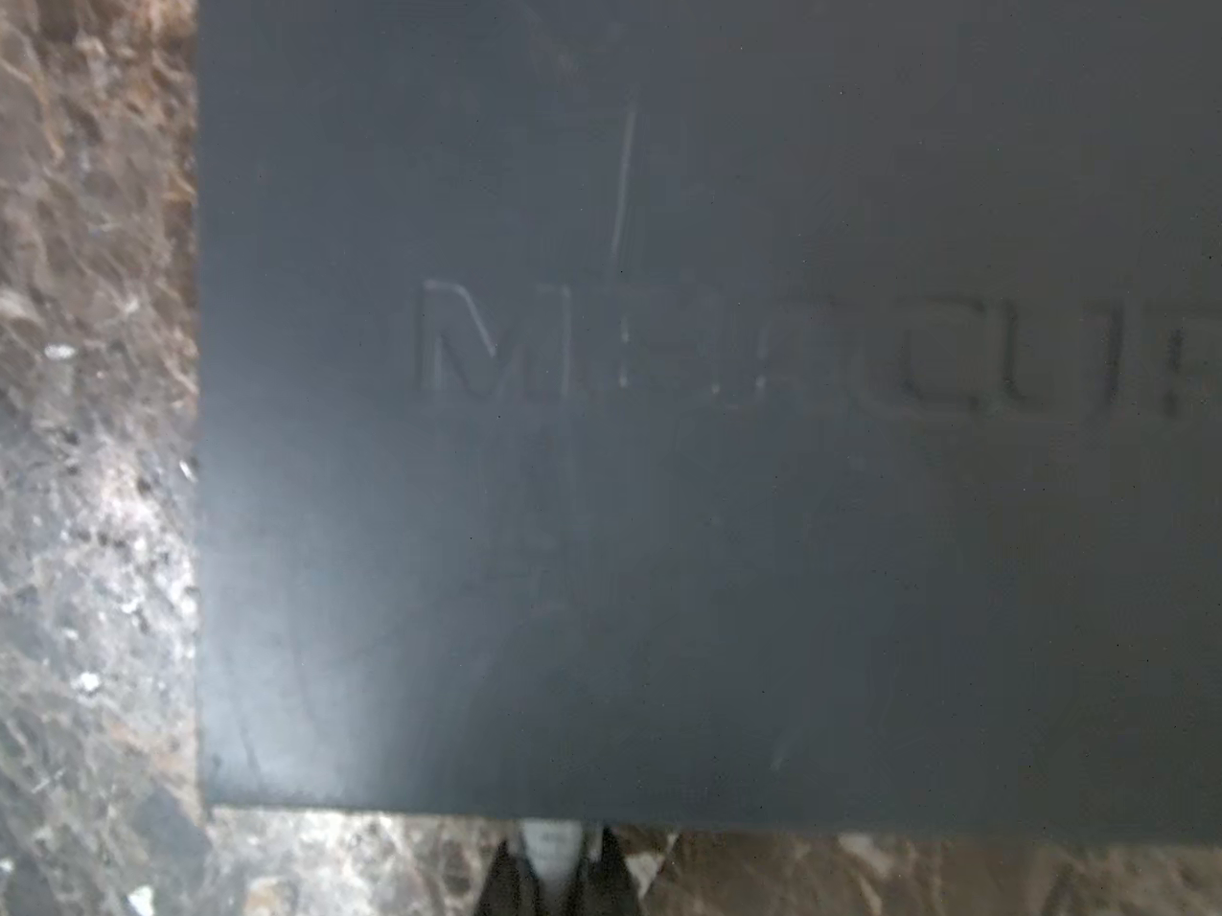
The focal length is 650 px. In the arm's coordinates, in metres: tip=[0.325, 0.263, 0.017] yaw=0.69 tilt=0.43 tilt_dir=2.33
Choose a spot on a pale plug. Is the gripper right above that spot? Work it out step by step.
Pale plug: pixel (549, 841)
Spot straight below the gripper: (550, 868)
Error right in the picture ≈ 0.001 m
Error up in the picture ≈ 0.012 m
Picture right, in the arm's axes = (cos(yaw), sin(yaw)) = (cos(0.69), sin(0.69)) = (0.771, 0.637)
Picture up, in the arm's axes = (-sin(yaw), cos(yaw)) = (-0.637, 0.771)
Move = error right × picture right + error up × picture up = 0.001 × (0.771, 0.637) + 0.012 × (-0.637, 0.771) = (-0.007, 0.010) m
Target = tip + move = (0.325, 0.263) + (-0.007, 0.010) = (0.318, 0.273) m
Length of the move = √((-0.007)² + 0.010²) = 0.012 m
Lined up (within 0.02 m)? 0.012 < 0.02, so yes
